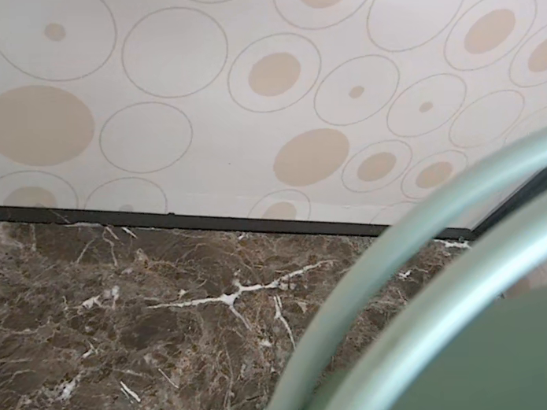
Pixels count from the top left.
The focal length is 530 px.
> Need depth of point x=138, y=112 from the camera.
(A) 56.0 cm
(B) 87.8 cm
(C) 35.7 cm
(A)
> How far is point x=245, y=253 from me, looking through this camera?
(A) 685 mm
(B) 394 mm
(A)
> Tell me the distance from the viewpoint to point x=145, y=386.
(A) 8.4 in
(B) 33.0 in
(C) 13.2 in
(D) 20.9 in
(D)
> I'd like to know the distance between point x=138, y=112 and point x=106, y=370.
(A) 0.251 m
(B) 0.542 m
(A)
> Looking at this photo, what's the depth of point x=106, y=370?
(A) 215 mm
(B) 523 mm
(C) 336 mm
(B)
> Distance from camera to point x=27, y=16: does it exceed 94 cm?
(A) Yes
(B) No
(B)
